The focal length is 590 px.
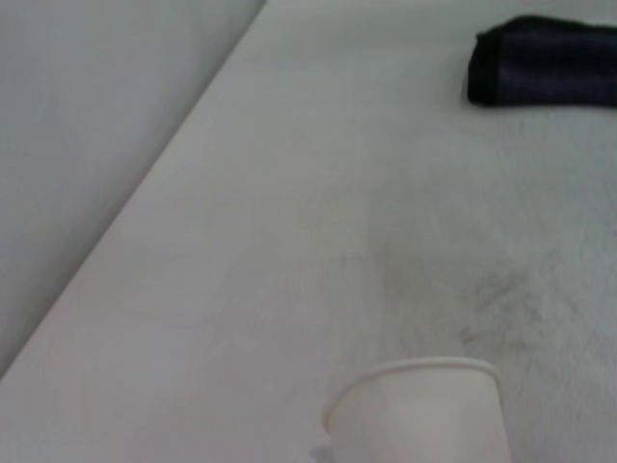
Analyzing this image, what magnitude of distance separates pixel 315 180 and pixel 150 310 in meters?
0.141

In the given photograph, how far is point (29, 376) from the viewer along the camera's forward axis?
0.354m

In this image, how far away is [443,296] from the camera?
32.2cm

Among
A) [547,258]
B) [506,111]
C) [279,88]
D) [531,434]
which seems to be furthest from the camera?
[279,88]

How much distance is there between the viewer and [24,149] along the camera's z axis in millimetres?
365

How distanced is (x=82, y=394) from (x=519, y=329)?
0.240 meters

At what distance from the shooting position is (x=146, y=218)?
0.429 m

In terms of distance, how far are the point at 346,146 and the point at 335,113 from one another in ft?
0.142

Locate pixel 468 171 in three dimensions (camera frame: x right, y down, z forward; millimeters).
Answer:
(108, -41, 384)

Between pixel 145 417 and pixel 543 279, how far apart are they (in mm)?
224

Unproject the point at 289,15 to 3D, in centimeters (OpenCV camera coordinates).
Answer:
(-1.2, -21.6, 58.5)

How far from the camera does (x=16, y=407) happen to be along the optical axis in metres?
0.341

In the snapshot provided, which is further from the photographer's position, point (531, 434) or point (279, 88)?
point (279, 88)

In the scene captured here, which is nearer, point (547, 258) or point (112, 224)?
point (547, 258)

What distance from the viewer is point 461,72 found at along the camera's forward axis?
458 millimetres

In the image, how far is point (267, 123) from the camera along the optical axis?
0.471 m

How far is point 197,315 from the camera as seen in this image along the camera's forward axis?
0.352 meters

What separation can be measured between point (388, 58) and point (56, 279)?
311 mm

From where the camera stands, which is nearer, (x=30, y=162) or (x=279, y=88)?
(x=30, y=162)

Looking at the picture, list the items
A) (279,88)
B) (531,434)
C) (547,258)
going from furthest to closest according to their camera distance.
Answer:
1. (279,88)
2. (547,258)
3. (531,434)

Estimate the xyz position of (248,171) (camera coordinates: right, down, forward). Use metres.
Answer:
(-0.040, -0.047, 0.435)

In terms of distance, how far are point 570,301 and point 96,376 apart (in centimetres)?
26.2

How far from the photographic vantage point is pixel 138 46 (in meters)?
0.457
